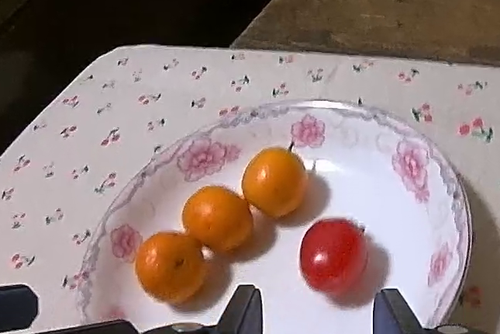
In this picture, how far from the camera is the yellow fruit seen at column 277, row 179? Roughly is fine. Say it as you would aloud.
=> Twenty-nine centimetres
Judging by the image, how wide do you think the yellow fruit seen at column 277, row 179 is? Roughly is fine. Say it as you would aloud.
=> Three centimetres
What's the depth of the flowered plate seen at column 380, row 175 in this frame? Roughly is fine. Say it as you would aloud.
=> Twenty-nine centimetres
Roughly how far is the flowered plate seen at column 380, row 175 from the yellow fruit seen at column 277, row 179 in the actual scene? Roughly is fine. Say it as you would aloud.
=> Five centimetres
